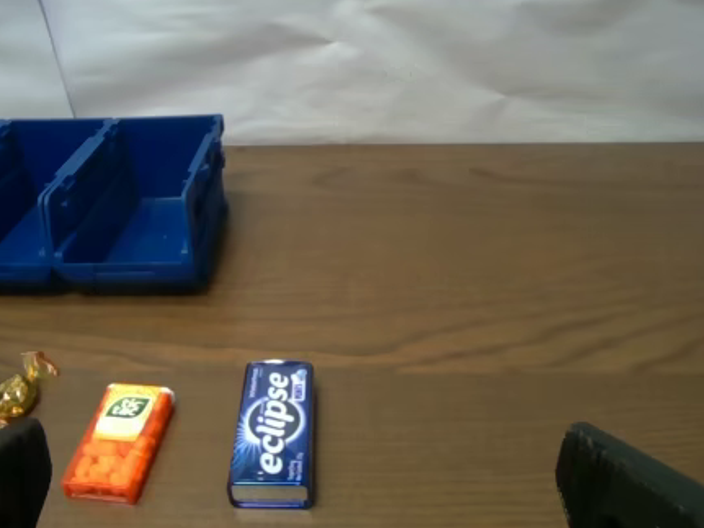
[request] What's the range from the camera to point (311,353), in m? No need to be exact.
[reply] Approximately 0.34m.
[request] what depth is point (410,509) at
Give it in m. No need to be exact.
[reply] Approximately 0.26m.
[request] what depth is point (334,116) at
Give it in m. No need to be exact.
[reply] Approximately 0.59m.
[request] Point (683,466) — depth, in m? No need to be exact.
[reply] Approximately 0.29m.
